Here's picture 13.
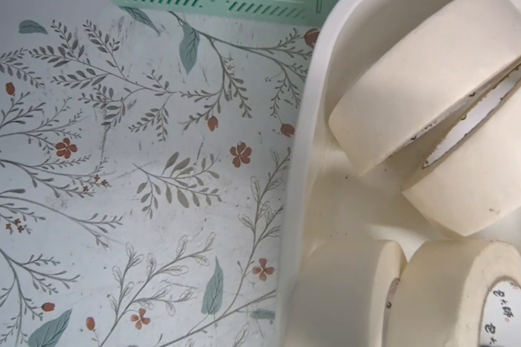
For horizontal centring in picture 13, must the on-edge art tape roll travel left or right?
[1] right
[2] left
2
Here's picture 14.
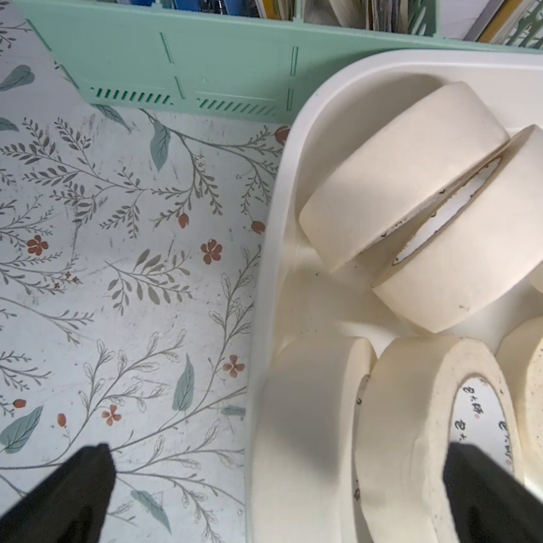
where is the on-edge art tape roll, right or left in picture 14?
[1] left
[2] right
2
